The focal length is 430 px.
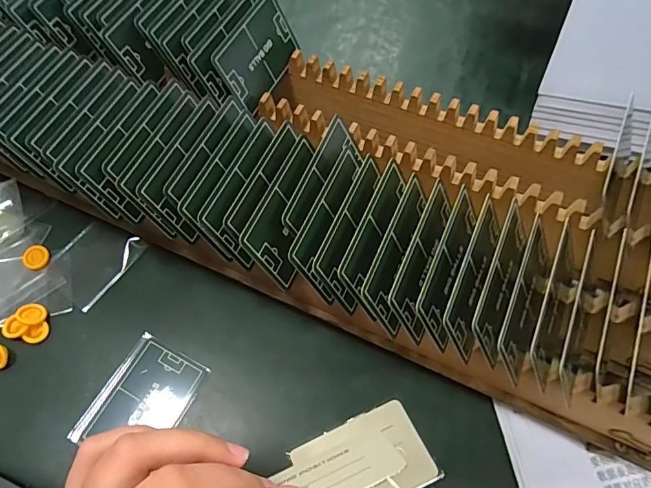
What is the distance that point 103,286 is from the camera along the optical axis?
330mm

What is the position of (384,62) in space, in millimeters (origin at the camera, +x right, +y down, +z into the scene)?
(55, -176, 453)

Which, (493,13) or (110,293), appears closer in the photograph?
(110,293)

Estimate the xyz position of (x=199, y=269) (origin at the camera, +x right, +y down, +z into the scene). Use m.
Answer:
(-0.101, 0.021, 0.335)

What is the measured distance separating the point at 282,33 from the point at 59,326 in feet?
0.93

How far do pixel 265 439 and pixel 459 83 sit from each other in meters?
0.37

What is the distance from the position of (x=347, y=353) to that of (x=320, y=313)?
0.04 meters

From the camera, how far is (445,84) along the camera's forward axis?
17.61 inches

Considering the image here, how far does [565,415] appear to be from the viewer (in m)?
0.29

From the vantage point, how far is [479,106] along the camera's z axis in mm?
437

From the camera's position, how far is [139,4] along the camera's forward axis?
327 millimetres

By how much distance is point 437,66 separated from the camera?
1.505 feet

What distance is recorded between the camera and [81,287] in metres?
0.33

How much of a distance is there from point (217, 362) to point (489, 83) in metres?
0.37

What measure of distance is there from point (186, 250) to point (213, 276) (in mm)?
29

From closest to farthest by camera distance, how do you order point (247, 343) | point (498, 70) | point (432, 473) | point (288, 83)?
point (432, 473) < point (247, 343) < point (288, 83) < point (498, 70)

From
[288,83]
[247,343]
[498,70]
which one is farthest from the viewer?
[498,70]

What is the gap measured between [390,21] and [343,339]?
13.72 inches

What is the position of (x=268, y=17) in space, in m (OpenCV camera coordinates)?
(-0.045, -0.167, 0.336)

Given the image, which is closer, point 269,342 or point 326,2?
point 269,342

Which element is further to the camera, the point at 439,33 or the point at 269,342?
the point at 439,33

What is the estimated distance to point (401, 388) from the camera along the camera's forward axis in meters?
0.31

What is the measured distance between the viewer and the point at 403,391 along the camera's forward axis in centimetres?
30.7
